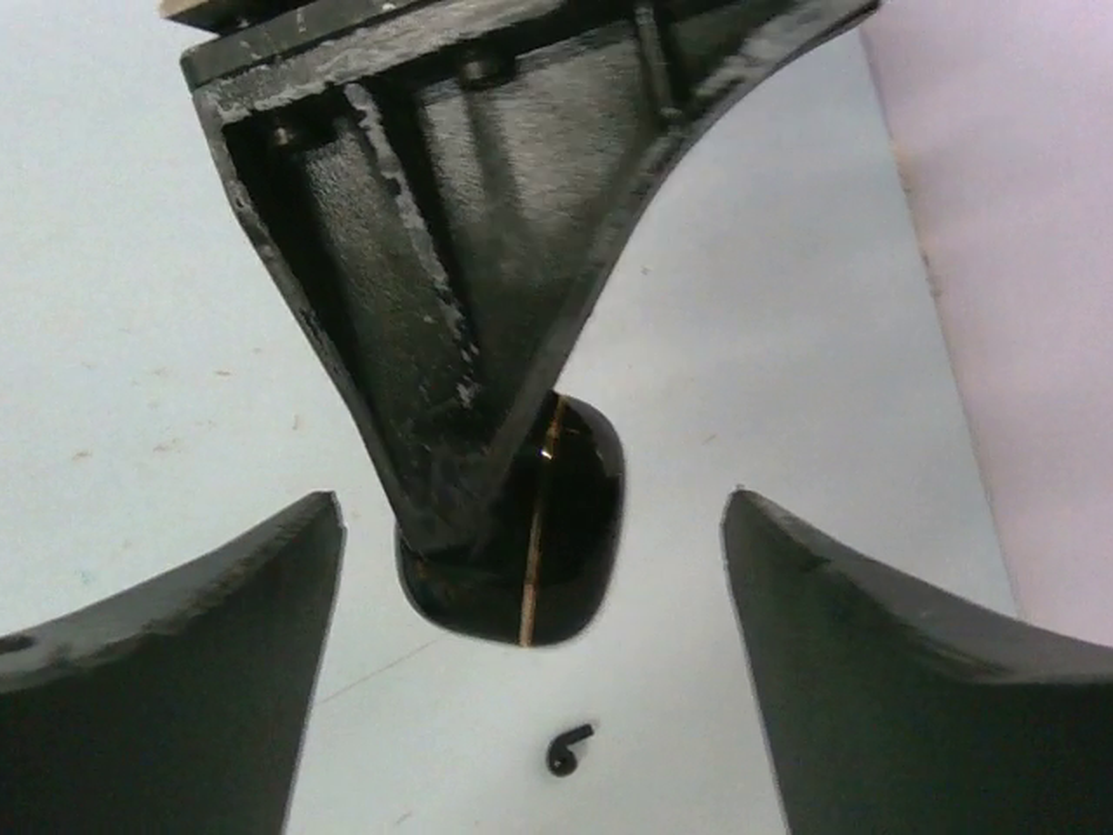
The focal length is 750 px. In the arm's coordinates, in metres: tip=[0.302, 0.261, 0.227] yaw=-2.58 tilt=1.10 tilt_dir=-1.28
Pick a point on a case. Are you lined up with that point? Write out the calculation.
Case: at (583, 505)
Where the gripper would land if lowered vertically: (532, 506)
Error right in the image ≈ 0.001 m
Error up in the image ≈ 0.000 m
Image right, in the arm's axes = (cos(yaw), sin(yaw)) = (cos(-2.58), sin(-2.58)) = (-0.846, -0.533)
Image up, in the arm's axes = (-sin(yaw), cos(yaw)) = (0.533, -0.846)
Move = error right × image right + error up × image up = 0.001 × (-0.846, -0.533) + 0.000 × (0.533, -0.846) = (-0.001, -0.001) m
Target = tip + move = (0.302, 0.261) + (-0.001, -0.001) = (0.301, 0.260) m
Distance to move = √((-0.001)² + (-0.001)²) = 0.001 m
Lined up (within 0.02 m)? 0.001 < 0.02, so yes
